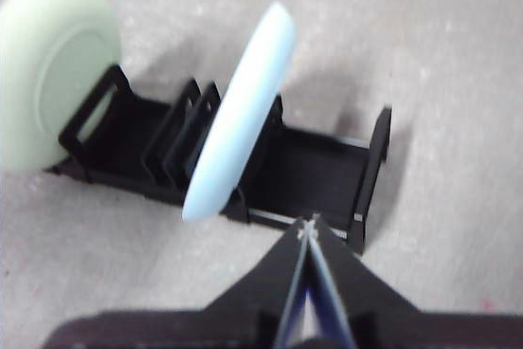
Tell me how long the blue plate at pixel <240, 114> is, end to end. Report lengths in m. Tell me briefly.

Roughly 0.174 m.

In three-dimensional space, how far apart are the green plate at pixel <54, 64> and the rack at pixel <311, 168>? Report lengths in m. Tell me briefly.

Looks like 0.256 m.

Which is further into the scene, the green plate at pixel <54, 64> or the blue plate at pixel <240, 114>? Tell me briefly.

The farther one is the green plate.

